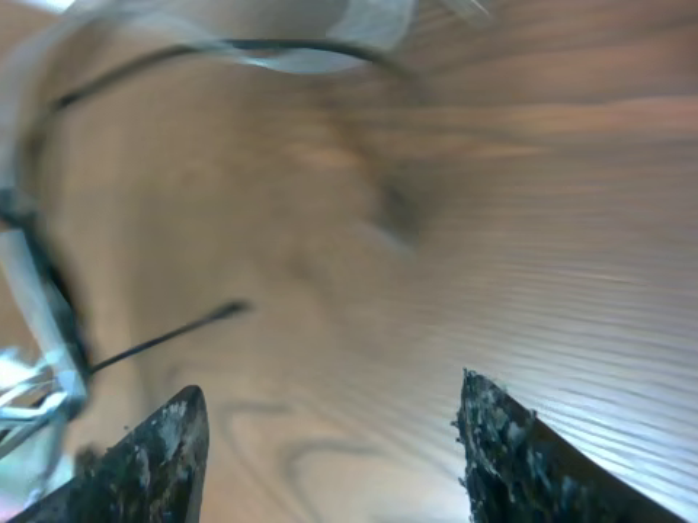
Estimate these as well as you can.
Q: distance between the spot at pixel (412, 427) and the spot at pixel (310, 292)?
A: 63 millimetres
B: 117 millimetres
B

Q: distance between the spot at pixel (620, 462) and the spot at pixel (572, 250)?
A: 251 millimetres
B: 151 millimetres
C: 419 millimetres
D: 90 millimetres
D

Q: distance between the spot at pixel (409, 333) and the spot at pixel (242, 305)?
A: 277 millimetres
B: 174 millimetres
B

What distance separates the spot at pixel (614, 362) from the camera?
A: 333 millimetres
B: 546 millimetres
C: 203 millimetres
C

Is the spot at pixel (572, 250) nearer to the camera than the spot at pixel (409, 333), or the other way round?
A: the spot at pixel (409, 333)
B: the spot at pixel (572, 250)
B

